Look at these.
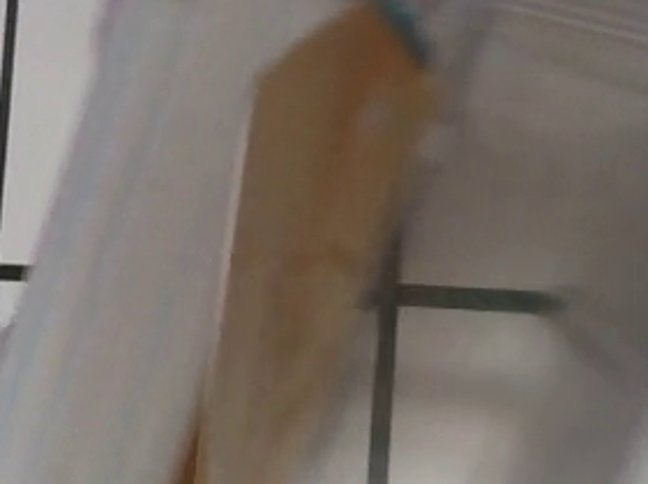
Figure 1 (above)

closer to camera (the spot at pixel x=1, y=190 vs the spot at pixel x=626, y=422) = spot at pixel x=626, y=422
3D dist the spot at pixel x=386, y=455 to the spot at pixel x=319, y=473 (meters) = 0.014
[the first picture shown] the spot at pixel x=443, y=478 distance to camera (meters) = 0.167
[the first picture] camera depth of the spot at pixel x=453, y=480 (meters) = 0.167
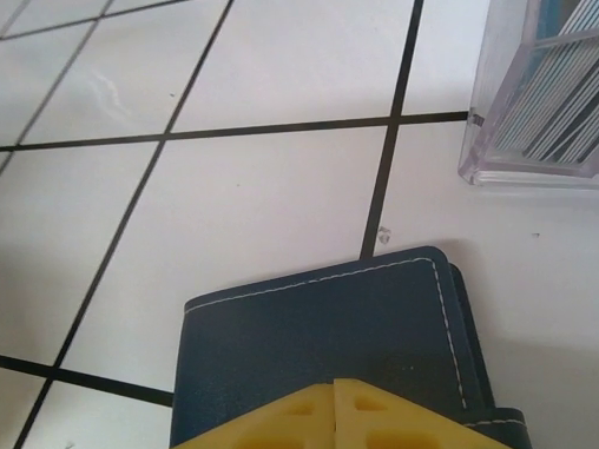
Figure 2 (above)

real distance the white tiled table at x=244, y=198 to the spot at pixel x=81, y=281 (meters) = 0.069
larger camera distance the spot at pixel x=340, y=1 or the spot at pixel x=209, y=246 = spot at pixel x=340, y=1
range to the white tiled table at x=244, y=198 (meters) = 0.164
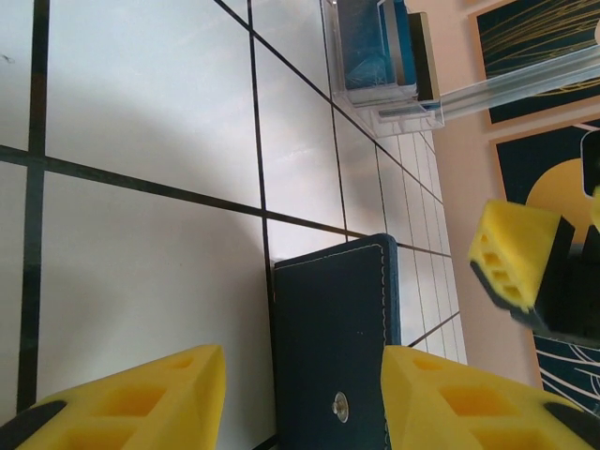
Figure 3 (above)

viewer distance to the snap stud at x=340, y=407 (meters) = 0.120
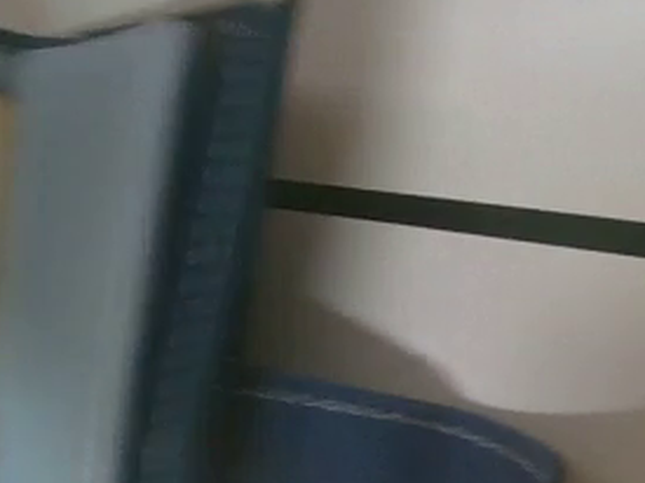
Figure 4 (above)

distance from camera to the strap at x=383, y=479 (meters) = 0.112
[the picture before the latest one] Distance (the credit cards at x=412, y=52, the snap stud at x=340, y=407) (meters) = 0.289
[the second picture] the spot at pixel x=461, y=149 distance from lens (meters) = 0.139
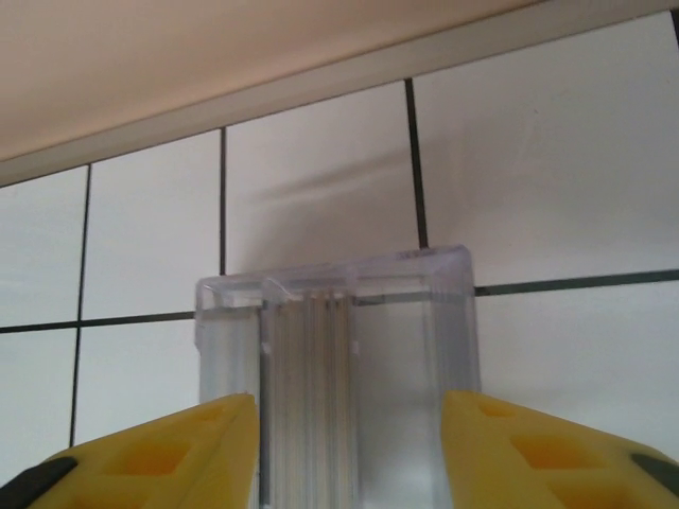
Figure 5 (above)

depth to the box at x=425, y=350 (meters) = 0.166
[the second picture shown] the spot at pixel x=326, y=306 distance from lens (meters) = 0.114
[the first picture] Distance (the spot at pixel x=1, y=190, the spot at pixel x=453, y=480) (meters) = 0.124
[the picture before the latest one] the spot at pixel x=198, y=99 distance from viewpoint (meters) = 0.107
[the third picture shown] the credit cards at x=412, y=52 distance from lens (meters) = 0.307
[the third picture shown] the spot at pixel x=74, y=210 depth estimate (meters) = 0.100
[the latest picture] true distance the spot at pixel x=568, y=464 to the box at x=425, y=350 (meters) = 0.098
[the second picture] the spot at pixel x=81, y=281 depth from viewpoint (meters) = 0.175
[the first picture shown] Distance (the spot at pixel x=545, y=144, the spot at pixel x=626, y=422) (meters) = 0.049
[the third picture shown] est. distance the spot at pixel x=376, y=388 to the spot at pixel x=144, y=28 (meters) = 0.144
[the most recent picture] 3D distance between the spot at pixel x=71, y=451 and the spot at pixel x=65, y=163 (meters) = 0.253
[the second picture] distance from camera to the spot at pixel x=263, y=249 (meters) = 0.149
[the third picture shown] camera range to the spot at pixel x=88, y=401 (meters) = 0.064
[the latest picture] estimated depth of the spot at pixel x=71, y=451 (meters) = 0.067
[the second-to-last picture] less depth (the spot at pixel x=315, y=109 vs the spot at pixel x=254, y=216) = spot at pixel x=254, y=216
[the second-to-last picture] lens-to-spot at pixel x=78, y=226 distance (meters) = 0.117
